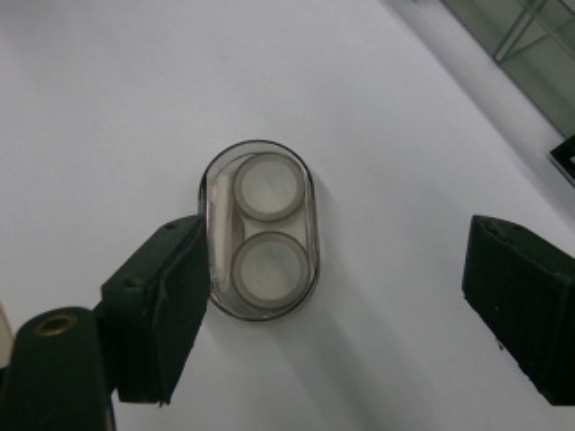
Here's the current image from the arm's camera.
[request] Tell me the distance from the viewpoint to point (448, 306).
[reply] about 5.5 inches
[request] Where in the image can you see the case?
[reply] (259, 232)
